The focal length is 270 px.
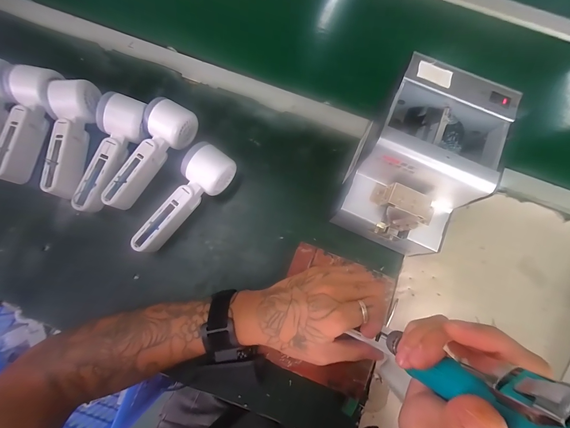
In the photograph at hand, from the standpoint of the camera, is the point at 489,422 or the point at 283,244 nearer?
the point at 489,422

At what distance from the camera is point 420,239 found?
0.310 metres

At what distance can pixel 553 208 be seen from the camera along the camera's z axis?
402mm

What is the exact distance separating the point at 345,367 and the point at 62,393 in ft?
0.947

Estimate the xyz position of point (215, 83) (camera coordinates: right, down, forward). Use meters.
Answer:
(-0.112, -0.211, 0.434)

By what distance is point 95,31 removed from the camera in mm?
416

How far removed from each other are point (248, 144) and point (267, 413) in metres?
0.363

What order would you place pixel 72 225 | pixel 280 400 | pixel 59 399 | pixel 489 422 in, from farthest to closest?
pixel 72 225 > pixel 280 400 > pixel 59 399 > pixel 489 422

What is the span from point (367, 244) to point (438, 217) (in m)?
0.104

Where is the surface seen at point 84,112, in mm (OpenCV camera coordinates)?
(-275, -139, 370)

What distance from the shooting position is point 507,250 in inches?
15.26

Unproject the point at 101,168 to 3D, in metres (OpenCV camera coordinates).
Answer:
(-0.241, -0.059, 0.354)

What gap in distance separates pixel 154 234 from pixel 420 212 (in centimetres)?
31.8

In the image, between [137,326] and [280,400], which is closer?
[137,326]

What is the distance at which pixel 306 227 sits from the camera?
0.398 m

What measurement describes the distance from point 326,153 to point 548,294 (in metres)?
0.361

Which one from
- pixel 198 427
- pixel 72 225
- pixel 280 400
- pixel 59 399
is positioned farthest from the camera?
pixel 198 427

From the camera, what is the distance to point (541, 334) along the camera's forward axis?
358 mm

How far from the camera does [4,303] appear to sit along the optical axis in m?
0.340

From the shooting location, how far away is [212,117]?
42.4 centimetres

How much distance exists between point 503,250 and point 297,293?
0.321 m

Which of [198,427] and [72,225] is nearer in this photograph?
[72,225]

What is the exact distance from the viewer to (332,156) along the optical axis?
417 mm
